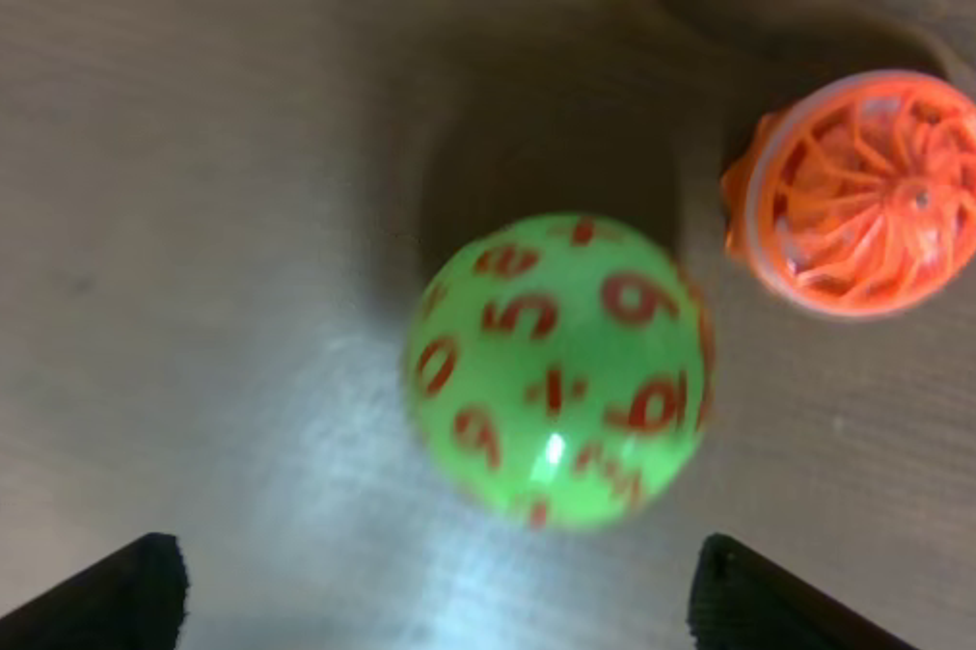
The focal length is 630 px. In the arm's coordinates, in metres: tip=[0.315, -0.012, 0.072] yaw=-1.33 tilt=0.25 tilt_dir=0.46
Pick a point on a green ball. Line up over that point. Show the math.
Green ball: at (562, 346)
Spot straight below the gripper: (431, 483)
Offset right in the picture ≈ 0.022 m
Offset up in the picture ≈ 0.032 m
Picture right, in the arm's axes = (cos(yaw), sin(yaw)) = (cos(-1.33), sin(-1.33)) = (0.238, -0.971)
Picture up, in the arm's axes = (-sin(yaw), cos(yaw)) = (0.971, 0.238)
Move = offset right × picture right + offset up × picture up = 0.022 × (0.238, -0.971) + 0.032 × (0.971, 0.238) = (0.036, -0.014) m
Target = tip + move = (0.315, -0.012) + (0.036, -0.014) = (0.351, -0.026) m
Distance to move = √(0.036² + (-0.014)²) = 0.039 m
Already lined up (within 0.02 m)? 0.039 ≥ 0.02, so no
